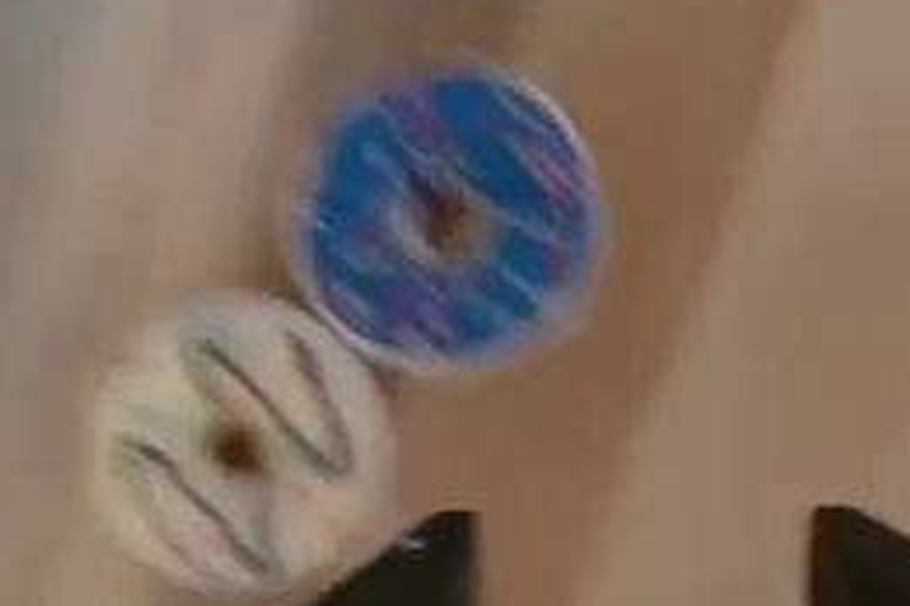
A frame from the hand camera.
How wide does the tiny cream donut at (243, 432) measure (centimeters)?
5.0 centimeters wide.

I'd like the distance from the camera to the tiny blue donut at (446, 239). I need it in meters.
About 0.175 meters.

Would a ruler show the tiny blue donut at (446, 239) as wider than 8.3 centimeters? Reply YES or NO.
NO

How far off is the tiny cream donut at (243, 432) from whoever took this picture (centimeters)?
Around 19.4 centimeters.

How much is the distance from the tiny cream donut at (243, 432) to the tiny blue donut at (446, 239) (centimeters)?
Around 5.2 centimeters.

